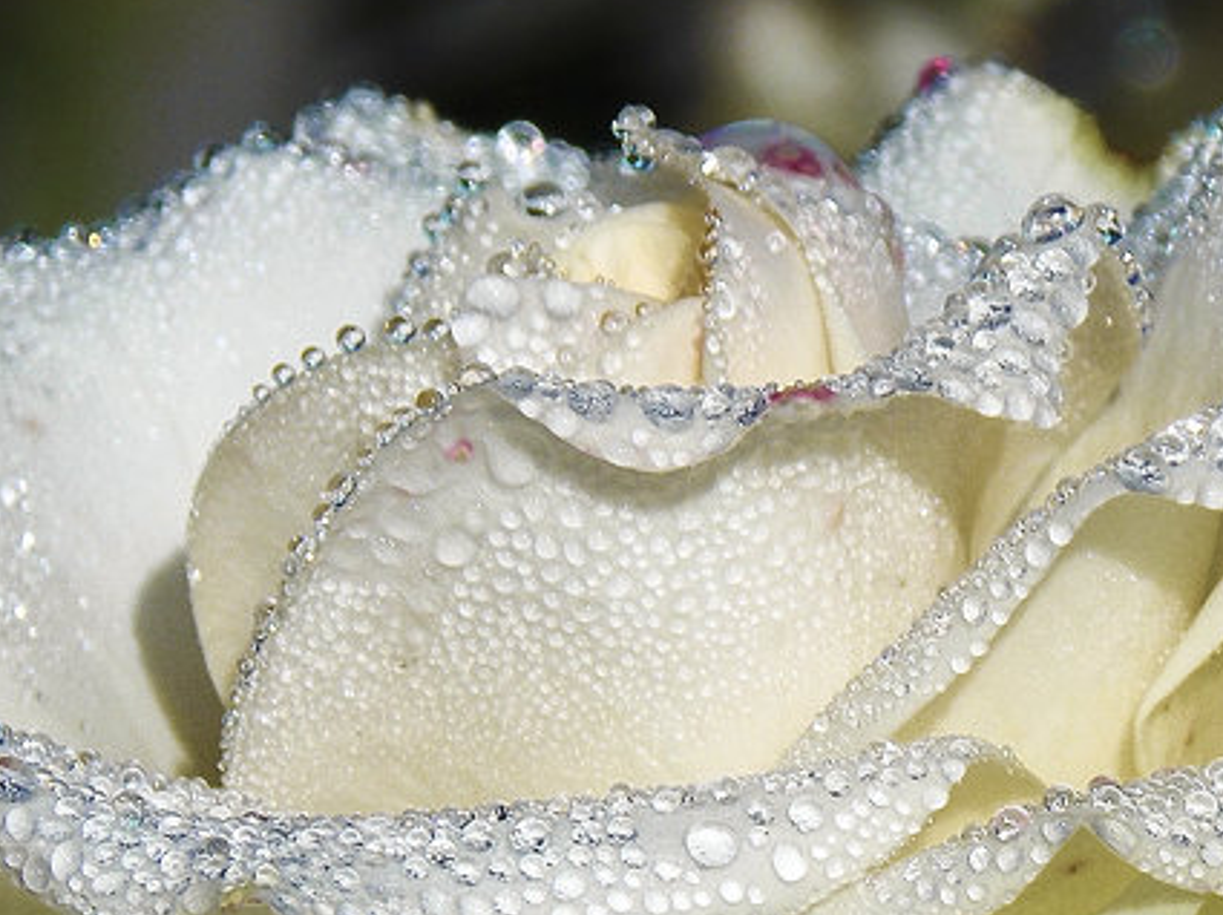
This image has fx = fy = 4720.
- The rose center bud near 585,496: how wide, in cm? Digits only.
= 2.6
- From where this photo was taken, how far away is the rose petal near 303,864, in cm? Digits only.
= 13.3
